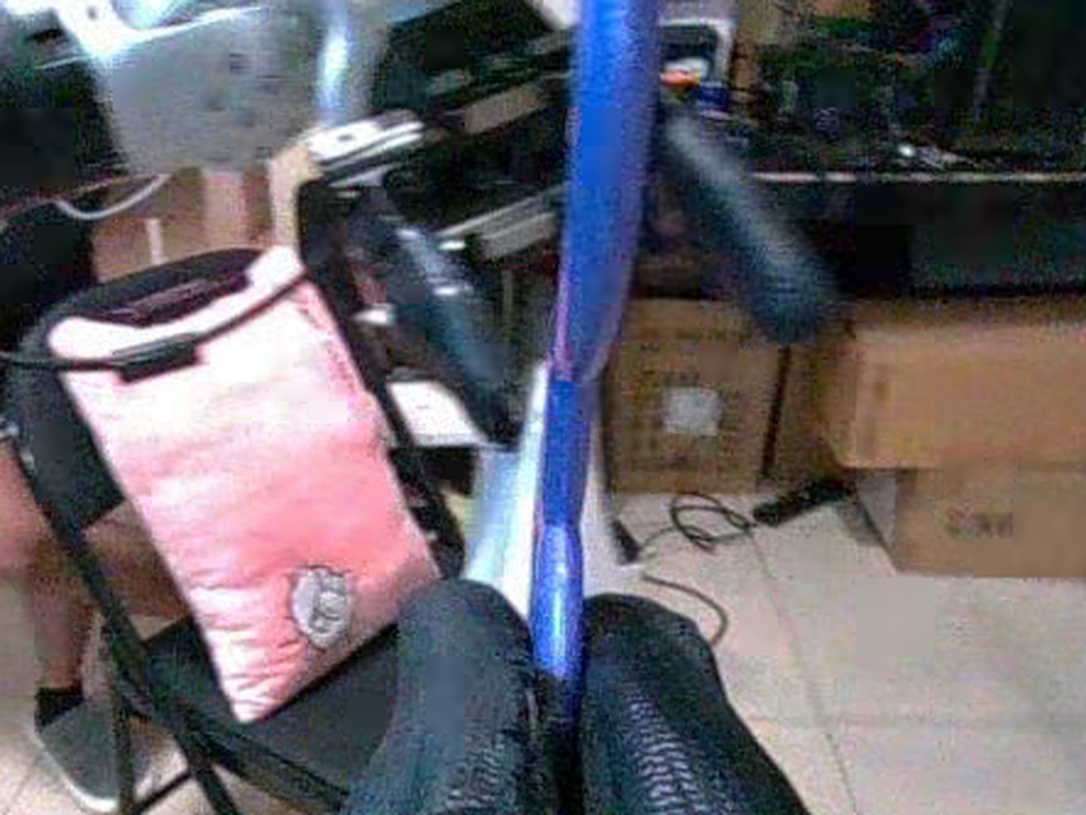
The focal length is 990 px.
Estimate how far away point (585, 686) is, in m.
0.083
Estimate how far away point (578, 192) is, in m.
0.079
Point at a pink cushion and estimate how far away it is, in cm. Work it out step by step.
Pixel: (250, 454)
Edge pixels: (147, 527), (377, 408)
Apparent size = sqrt((377 - 147)**2 + (527 - 408)**2) = 259 px
Actual size ~ 23.6 cm
Depth = focal length * actual size / apparent size = 990 * 23.6 / 259 = 90.2 cm
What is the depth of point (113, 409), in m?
0.827
